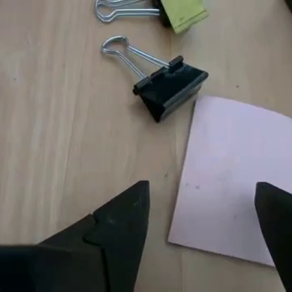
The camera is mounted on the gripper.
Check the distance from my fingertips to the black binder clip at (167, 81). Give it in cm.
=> 5.0
